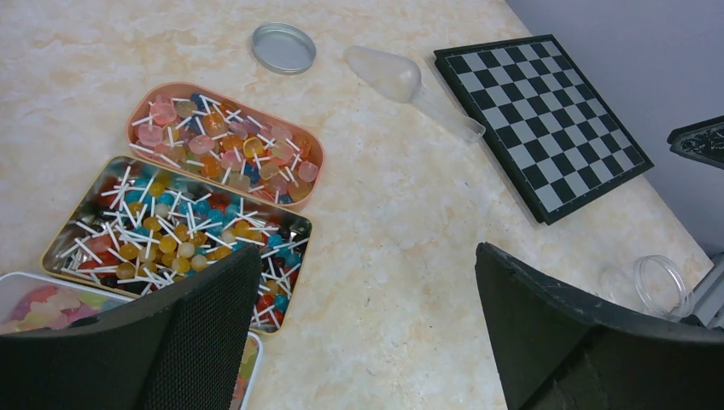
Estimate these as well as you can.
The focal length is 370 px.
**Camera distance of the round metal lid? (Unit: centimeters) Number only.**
50

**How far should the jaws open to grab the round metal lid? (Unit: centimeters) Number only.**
9

